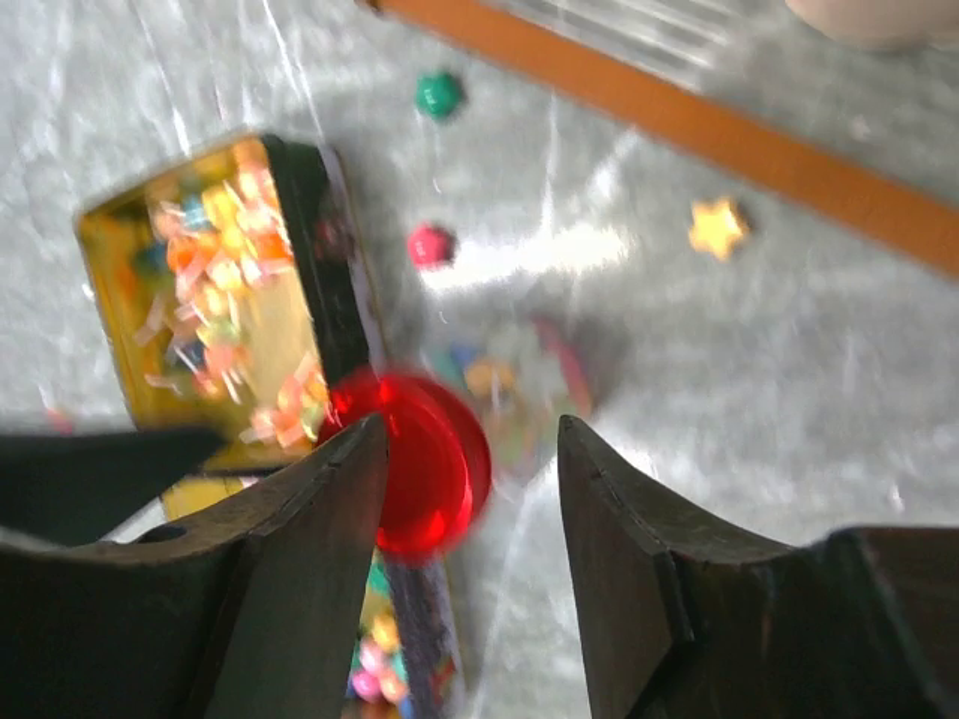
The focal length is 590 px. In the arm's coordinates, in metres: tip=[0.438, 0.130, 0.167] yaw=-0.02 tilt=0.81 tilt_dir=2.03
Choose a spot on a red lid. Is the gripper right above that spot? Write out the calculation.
Red lid: at (441, 471)
Going straight down, the gripper lands at: (624, 345)
Error right in the picture: about -0.024 m
Error up in the picture: about -0.023 m
Picture right, in the arm's axes = (cos(yaw), sin(yaw)) = (cos(-0.02), sin(-0.02)) = (1.000, -0.020)
Picture up, in the arm's axes = (-sin(yaw), cos(yaw)) = (0.020, 1.000)
Move = error right * picture right + error up * picture up = -0.024 * (1.000, -0.020) + (-0.023) * (0.020, 1.000) = (-0.024, -0.023) m
Target = tip + move = (0.438, 0.130) + (-0.024, -0.023) = (0.414, 0.107) m
Distance to move = sqrt((-0.024)^2 + (-0.023)^2) = 0.033 m
Lined up (within 0.02 m)? 0.033 >= 0.02, so no
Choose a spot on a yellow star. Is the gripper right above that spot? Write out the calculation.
Yellow star: at (721, 228)
Going straight down, the gripper lands at: (624, 345)
Error right in the picture: about 0.043 m
Error up in the picture: about 0.054 m
Picture right, in the arm's axes = (cos(yaw), sin(yaw)) = (cos(-0.02), sin(-0.02)) = (1.000, -0.020)
Picture up, in the arm's axes = (-sin(yaw), cos(yaw)) = (0.020, 1.000)
Move = error right * picture right + error up * picture up = 0.043 * (1.000, -0.020) + 0.054 * (0.020, 1.000) = (0.044, 0.053) m
Target = tip + move = (0.438, 0.130) + (0.044, 0.053) = (0.482, 0.183) m
Distance to move = sqrt(0.044^2 + 0.053^2) = 0.069 m
Lined up (within 0.02 m)? 0.069 >= 0.02, so no
